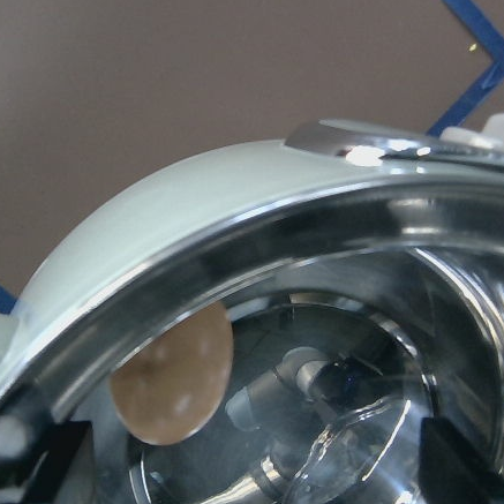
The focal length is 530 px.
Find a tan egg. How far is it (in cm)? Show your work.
Location: (167, 390)
Opposite edges: (123, 422), (232, 345)
Span in the image = √((232 − 123)² + (422 − 345)²) = 133 px
Actual span ≈ 4.2 cm
Depth = focal length × actual span / span in the image = 530 × 4.2 / 133 = 16.7 cm
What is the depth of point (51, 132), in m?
0.226
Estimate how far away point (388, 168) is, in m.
0.126
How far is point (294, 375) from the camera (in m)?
0.228
